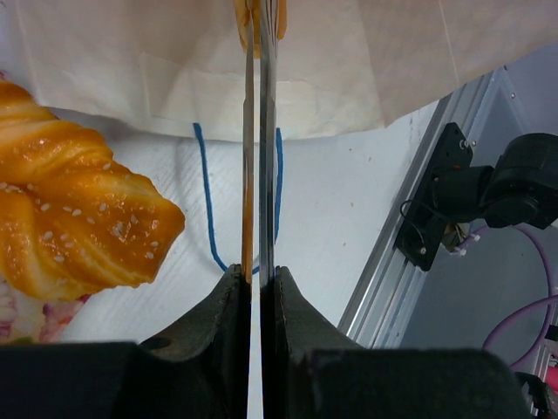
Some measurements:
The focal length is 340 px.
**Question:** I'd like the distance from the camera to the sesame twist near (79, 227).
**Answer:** I'd say 0.171 m.

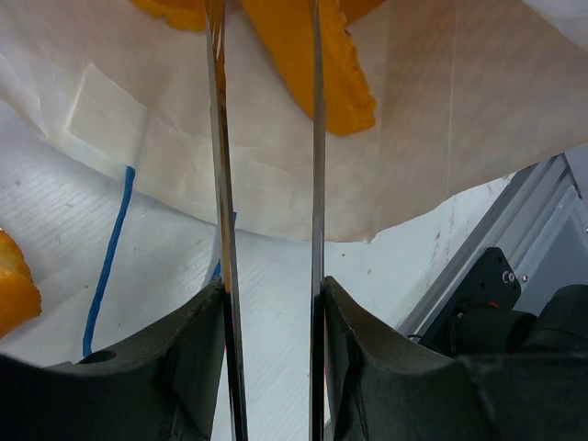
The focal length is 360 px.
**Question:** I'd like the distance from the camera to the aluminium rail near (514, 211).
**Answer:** I'd say 0.425 m.

